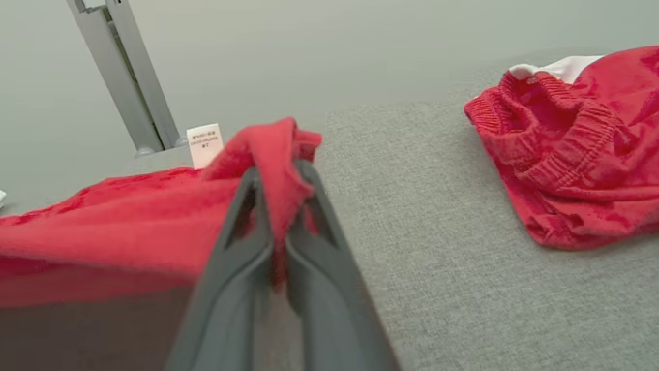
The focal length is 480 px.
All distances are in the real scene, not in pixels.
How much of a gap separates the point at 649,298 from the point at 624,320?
0.017 metres

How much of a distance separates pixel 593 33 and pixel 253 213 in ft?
2.746

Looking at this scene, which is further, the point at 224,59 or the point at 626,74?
the point at 224,59

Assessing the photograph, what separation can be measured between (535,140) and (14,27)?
2.183 feet

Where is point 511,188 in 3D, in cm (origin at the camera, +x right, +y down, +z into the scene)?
(10.3, 0.1, 29.2)

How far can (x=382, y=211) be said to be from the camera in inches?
11.77

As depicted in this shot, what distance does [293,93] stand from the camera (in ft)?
2.411

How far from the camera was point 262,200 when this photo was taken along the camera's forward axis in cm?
9.0

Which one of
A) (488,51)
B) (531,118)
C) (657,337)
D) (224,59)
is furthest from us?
(488,51)

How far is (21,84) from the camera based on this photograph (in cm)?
63.9

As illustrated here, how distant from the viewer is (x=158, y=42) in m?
0.651

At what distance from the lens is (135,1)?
61.5 cm

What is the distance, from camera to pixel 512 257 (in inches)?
10.13

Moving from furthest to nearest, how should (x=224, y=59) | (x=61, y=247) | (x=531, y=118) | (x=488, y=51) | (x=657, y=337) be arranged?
1. (x=488, y=51)
2. (x=224, y=59)
3. (x=531, y=118)
4. (x=657, y=337)
5. (x=61, y=247)

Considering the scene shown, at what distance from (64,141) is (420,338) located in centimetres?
67.0

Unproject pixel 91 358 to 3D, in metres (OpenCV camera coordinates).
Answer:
(-0.122, 0.089, 0.238)

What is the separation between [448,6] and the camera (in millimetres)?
706

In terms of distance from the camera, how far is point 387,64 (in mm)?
736

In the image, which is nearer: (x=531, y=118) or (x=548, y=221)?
(x=548, y=221)

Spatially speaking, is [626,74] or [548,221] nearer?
[548,221]

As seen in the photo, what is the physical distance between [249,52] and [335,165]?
39.9cm

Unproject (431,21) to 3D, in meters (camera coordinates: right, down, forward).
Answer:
(0.150, -0.242, 0.713)
